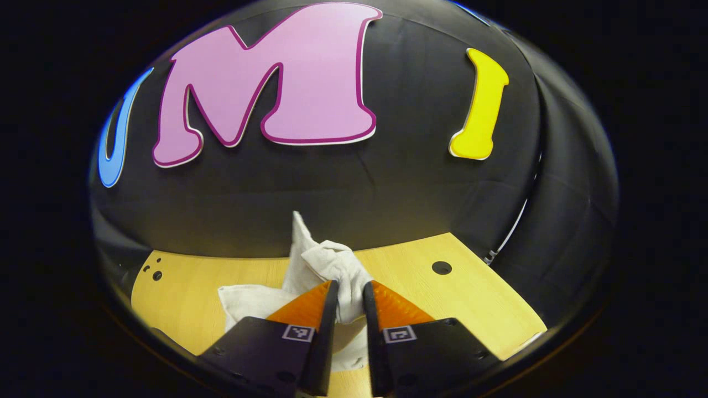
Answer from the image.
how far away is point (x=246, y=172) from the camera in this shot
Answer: 263 mm.
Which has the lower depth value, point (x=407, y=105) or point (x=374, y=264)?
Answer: Point (x=407, y=105).
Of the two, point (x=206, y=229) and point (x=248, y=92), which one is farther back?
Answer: Point (x=206, y=229).
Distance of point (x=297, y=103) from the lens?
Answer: 204 mm.
